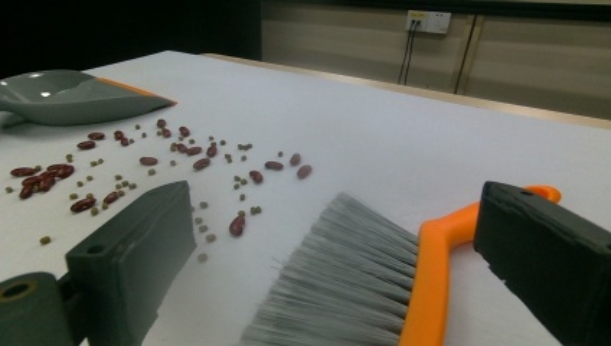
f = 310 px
Depth of point (542, 101) from the viewer? (in m) Round it.

1.26 m

Does point (375, 202) sit beyond the 0.15 m mark from the camera? True or false?

true

How much further from the camera does point (72, 48) appear to be than point (470, 183)? (in m) Round it.

0.56 m

Which one's further back, point (316, 131) or point (526, 94)?

point (526, 94)

How far is point (166, 163) from me, looking through this camera? (in m) Round it.

0.27 m

